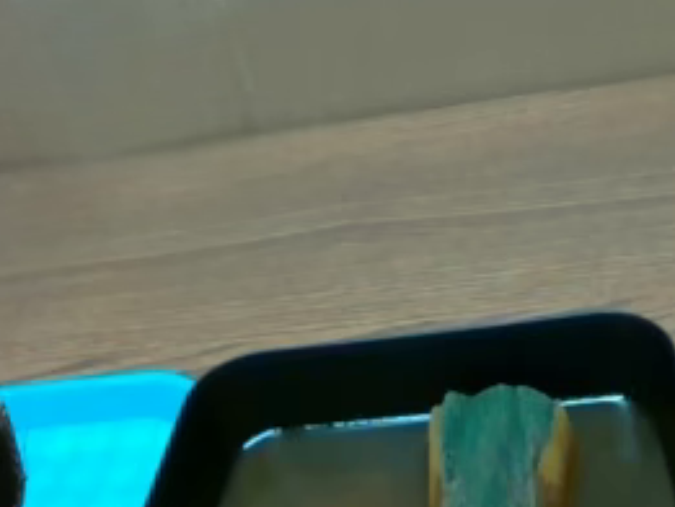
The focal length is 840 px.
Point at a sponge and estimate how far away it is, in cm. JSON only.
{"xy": [487, 479], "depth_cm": 27.8}
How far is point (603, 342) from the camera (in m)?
0.325
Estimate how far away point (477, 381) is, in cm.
33.8
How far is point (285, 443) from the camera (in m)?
0.348
